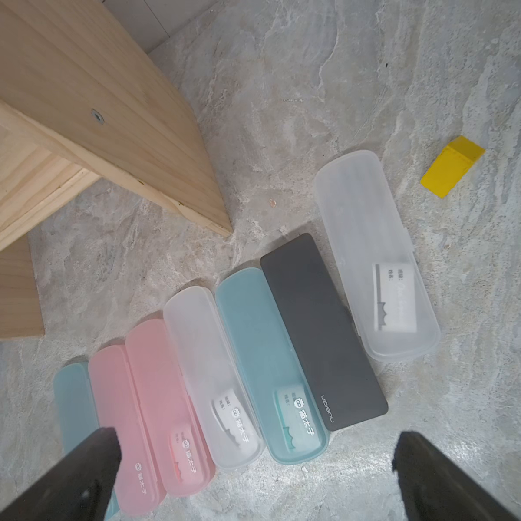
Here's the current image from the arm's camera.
Could you estimate how far the yellow block is from the fingertips of the gripper?
32 cm
Could you estimate how far the light blue pencil case at column 295, row 435 is from the fingertips of the gripper?
27 cm
Could you estimate how far the black case at column 338, row 371 is from the fingertips of the gripper?
25 cm
Could you estimate how far the pink pencil case at column 176, row 438 is from the fingertips of the gripper?
37 cm
